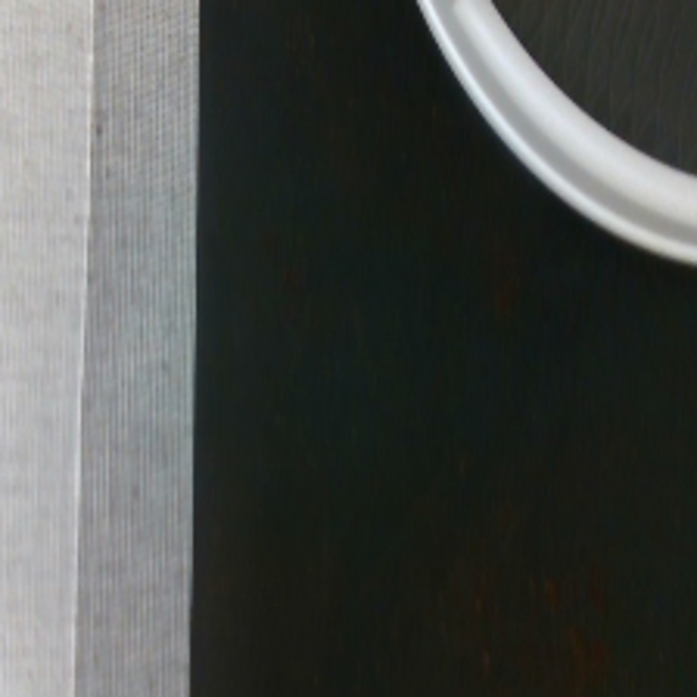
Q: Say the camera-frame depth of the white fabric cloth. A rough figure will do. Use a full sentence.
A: The distance from the camera to the white fabric cloth comes out to 31 centimeters.
